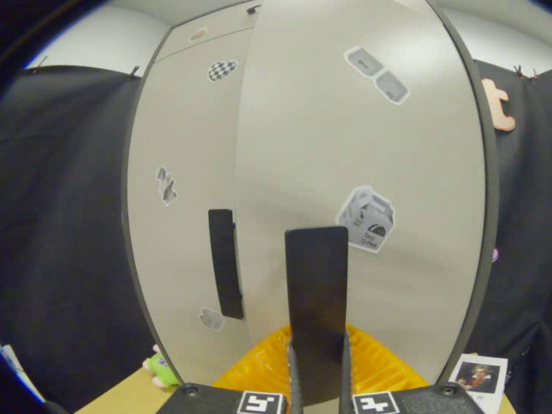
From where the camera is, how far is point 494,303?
1.870ft

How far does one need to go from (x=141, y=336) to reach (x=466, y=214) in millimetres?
1237

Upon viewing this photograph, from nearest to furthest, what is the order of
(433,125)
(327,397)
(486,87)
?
(327,397)
(433,125)
(486,87)

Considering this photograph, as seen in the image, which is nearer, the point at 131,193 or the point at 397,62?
the point at 397,62

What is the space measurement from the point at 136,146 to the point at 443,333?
0.550 metres

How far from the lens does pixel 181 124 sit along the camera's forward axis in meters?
0.318

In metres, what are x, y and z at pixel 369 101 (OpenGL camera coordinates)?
(0.083, 0.118, -0.199)

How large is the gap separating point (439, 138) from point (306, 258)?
199 mm

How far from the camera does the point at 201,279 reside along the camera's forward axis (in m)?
0.319

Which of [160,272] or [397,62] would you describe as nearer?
[397,62]

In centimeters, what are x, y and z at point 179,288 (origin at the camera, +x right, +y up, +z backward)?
(-15.6, -13.7, -33.7)

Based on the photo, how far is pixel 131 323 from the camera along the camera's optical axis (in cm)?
83.4

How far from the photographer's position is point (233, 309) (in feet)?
0.875

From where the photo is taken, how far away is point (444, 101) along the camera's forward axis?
18.7cm

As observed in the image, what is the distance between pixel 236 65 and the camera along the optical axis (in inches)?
11.53

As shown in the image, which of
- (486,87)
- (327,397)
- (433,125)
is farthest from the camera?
(486,87)

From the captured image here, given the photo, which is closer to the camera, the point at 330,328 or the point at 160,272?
the point at 330,328

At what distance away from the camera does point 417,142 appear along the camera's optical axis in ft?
0.645

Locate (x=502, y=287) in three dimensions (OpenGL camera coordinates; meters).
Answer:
(0.844, -0.319, -0.561)

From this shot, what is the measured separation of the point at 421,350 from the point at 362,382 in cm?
24.1

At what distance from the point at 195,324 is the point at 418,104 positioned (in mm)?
456

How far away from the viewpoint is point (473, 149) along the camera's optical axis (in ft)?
0.607

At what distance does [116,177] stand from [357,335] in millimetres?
1052
